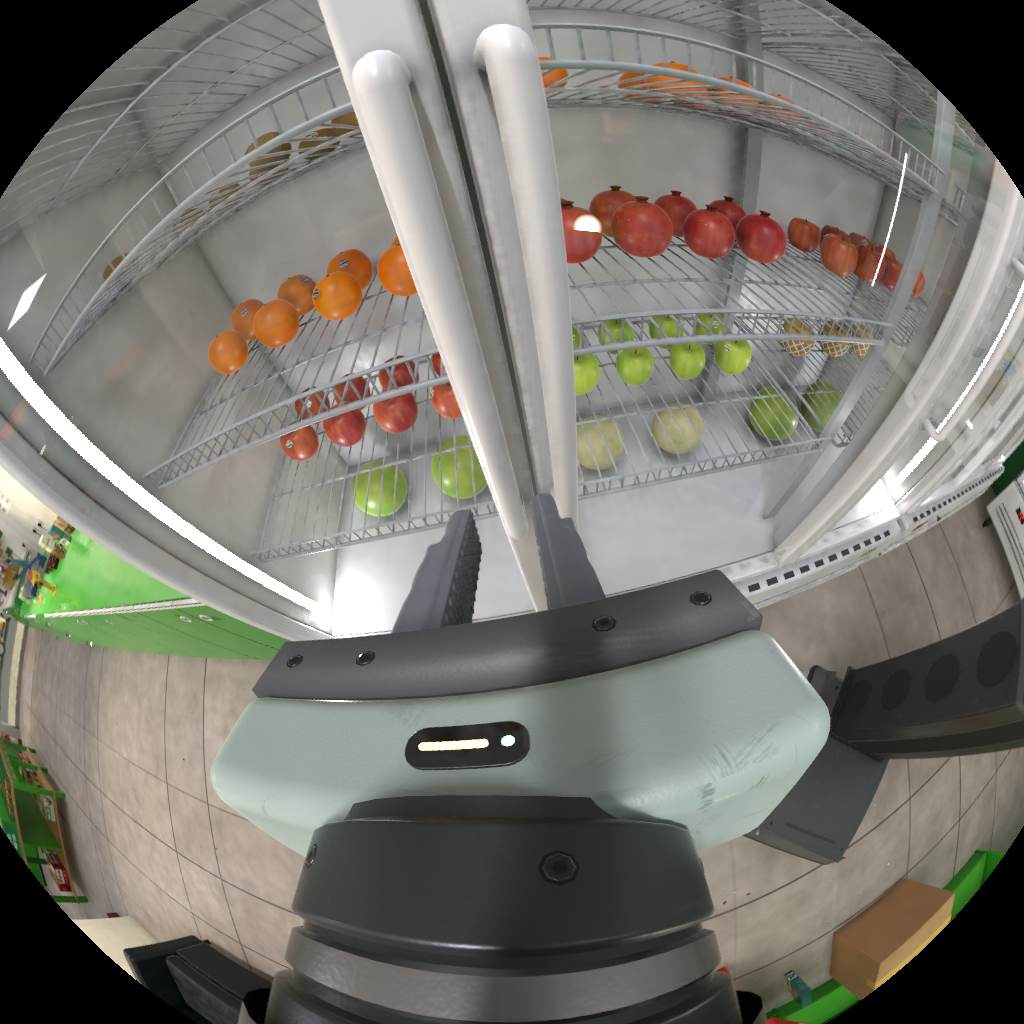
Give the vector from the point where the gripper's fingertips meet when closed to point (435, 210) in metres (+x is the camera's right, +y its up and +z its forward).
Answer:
(-0.022, 0.104, -0.098)

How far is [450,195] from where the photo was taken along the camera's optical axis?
11.0 cm

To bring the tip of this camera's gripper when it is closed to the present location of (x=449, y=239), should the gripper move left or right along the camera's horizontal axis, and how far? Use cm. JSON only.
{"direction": "left", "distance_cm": 1.8}

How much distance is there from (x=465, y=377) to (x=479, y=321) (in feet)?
0.147

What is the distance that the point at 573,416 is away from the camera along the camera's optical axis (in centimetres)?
18.1

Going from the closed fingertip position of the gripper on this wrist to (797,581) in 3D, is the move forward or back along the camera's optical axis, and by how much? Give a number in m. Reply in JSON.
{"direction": "forward", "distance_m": 0.564}

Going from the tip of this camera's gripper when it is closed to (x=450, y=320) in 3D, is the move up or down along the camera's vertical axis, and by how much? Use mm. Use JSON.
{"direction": "up", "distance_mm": 79}

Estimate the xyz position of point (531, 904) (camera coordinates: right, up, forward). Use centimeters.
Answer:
(0.2, -3.6, 1.9)

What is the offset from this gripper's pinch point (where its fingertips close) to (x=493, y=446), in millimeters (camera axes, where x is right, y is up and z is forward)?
(-6, 41, 4)

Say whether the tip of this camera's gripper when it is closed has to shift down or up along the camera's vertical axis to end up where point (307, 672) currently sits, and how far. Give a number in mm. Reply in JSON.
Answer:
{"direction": "down", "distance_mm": 30}

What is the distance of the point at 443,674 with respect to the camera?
6.2cm

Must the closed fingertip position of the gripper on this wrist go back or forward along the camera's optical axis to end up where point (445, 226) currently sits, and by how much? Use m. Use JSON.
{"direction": "back", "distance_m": 0.091}

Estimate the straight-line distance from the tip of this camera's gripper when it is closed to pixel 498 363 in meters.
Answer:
0.091

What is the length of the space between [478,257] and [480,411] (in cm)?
7.6

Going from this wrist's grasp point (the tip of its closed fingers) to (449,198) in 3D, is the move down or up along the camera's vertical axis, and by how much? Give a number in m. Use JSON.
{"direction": "up", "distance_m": 0.139}

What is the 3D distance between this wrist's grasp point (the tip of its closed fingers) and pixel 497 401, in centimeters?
8.2

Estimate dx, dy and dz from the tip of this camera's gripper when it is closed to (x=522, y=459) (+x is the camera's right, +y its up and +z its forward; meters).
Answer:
(0.011, 0.046, 0.086)

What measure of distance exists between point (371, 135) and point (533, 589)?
0.521 metres

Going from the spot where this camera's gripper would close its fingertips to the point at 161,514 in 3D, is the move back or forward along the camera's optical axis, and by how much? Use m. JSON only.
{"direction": "forward", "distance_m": 0.184}

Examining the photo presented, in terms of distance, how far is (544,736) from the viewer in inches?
1.75
